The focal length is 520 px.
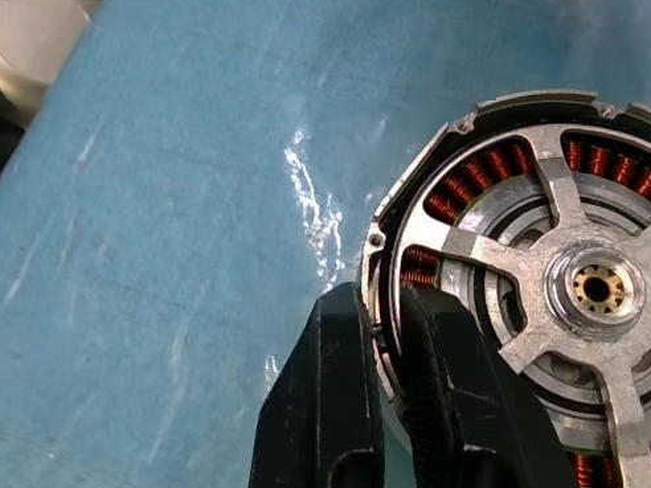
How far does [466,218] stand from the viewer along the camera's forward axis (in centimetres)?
10.7

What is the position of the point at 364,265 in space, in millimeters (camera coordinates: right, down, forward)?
(8, 4, 102)

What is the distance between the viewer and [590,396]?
0.095m

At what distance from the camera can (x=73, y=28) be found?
290mm

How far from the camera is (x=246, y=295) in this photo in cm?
14.3

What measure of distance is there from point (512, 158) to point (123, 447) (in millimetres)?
118

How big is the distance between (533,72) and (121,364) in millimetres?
149

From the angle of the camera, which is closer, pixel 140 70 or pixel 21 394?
pixel 21 394

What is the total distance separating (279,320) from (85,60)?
110 mm

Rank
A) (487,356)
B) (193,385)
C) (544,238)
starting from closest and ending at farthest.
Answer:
1. (487,356)
2. (544,238)
3. (193,385)

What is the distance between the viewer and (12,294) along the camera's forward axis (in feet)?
0.483

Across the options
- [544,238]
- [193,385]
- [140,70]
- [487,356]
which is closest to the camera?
[487,356]

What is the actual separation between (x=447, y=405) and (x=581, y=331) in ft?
0.140

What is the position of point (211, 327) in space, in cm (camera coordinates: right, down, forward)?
(-3.1, 2.3, 14.1)

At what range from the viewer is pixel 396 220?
0.107 metres

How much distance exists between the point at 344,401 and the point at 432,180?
2.24 inches

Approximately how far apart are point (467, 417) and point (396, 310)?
37 millimetres

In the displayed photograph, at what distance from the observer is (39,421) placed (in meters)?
0.136

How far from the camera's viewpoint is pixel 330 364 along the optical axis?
0.234 ft

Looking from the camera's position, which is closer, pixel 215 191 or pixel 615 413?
pixel 615 413

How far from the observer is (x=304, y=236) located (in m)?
0.148

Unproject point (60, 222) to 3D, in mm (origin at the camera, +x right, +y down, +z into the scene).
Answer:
(-78, -6, 153)

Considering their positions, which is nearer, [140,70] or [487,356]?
[487,356]
